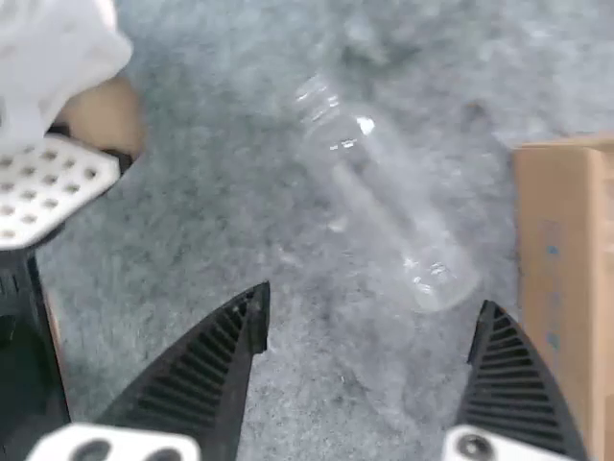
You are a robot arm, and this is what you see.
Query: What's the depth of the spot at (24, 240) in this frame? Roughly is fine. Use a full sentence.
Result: In camera coordinates, the spot at (24, 240) has a depth of 7 in.
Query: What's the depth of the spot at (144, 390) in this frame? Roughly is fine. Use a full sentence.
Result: In camera coordinates, the spot at (144, 390) has a depth of 3 in.
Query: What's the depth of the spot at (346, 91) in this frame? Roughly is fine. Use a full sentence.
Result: In camera coordinates, the spot at (346, 91) has a depth of 8 in.
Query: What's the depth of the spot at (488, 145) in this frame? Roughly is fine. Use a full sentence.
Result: In camera coordinates, the spot at (488, 145) has a depth of 9 in.
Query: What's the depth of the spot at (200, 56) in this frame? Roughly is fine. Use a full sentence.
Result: In camera coordinates, the spot at (200, 56) has a depth of 8 in.
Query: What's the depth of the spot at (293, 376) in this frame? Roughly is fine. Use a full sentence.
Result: In camera coordinates, the spot at (293, 376) has a depth of 9 in.
